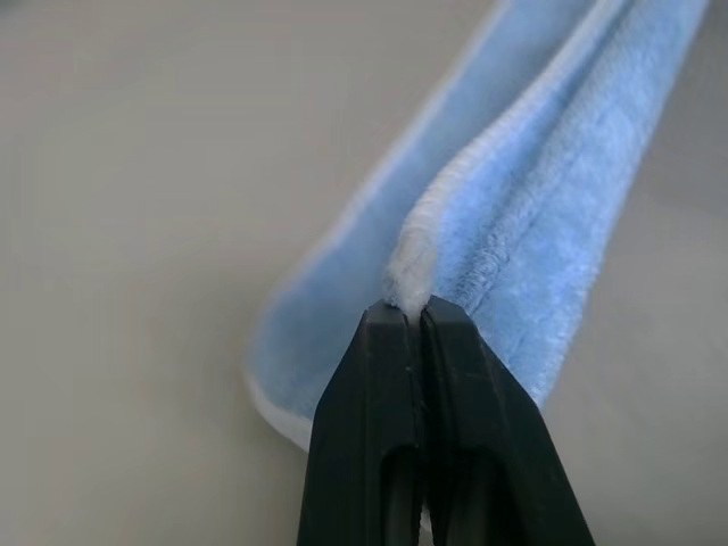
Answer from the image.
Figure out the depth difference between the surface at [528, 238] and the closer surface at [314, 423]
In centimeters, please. about 5.3cm
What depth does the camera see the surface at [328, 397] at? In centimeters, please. about 6.7cm
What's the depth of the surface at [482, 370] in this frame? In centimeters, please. about 6.8cm
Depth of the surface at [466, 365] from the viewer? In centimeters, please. about 6.8cm
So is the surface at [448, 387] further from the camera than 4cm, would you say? yep
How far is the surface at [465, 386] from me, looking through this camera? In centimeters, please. about 6.5cm
